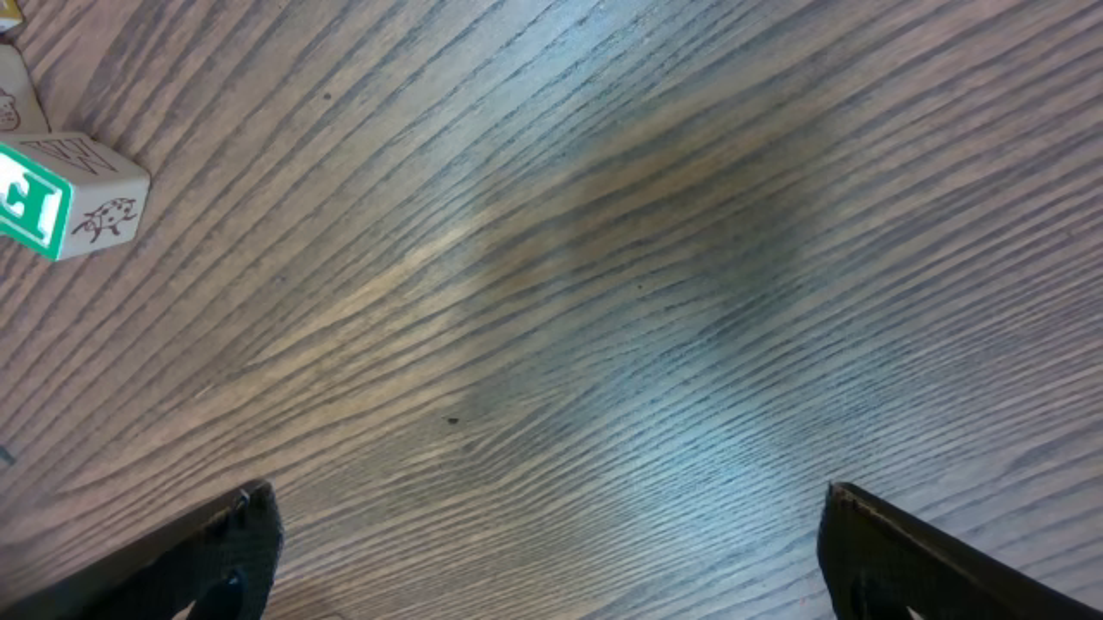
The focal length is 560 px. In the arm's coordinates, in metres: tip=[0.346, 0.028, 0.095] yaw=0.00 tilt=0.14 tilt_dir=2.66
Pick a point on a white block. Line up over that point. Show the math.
White block: pixel (74, 188)
Going straight down, the gripper lands at: (587, 302)
Gap right in the picture ≈ -0.158 m
Gap up in the picture ≈ 0.040 m
Picture right, in the arm's axes = (cos(yaw), sin(yaw)) = (cos(0.00), sin(0.00)) = (1.000, 0.000)
Picture up, in the arm's axes = (-sin(yaw), cos(yaw)) = (0.000, 1.000)
Move = gap right × picture right + gap up × picture up = -0.158 × (1.000, 0.000) + 0.040 × (0.000, 1.000) = (-0.158, 0.040) m
Target = tip + move = (0.346, 0.028) + (-0.158, 0.040) = (0.188, 0.068) m
Distance to move = √((-0.158)² + 0.040²) = 0.163 m
Lined up before moving (within 0.02 m)? 0.163 ≥ 0.02, so no
